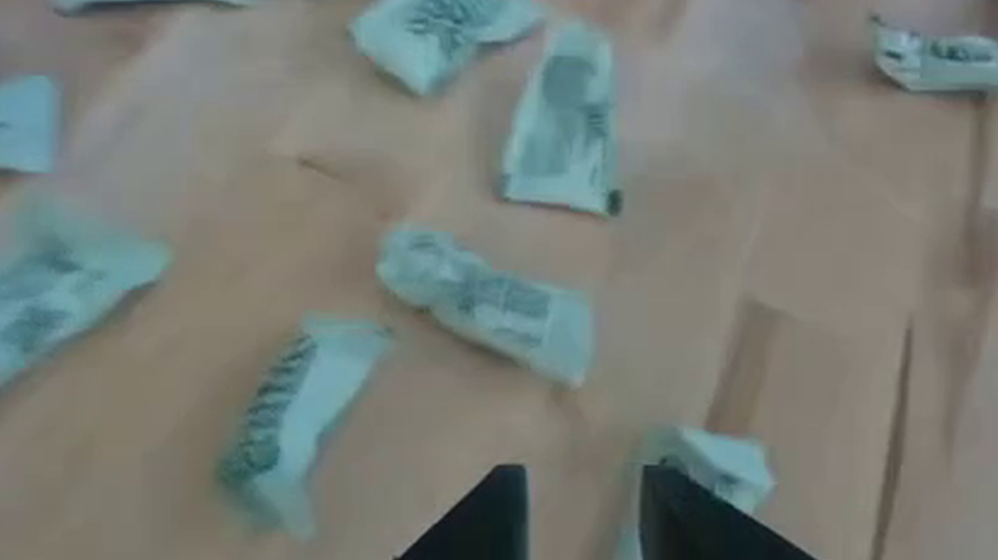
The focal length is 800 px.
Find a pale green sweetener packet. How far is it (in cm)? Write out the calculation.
Position in the image: (512, 315)
Endpoints: (381, 254), (592, 348)
Size in pixels = √((592 − 381)² + (348 − 254)²) = 231 px
Actual size ≈ 5.4 cm
Depth = focal length × actual size / size in pixels = 800 × 5.4 / 231 = 18.7 cm
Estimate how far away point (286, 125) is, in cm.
21.1
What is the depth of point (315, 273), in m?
0.19
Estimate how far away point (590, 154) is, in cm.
21.1
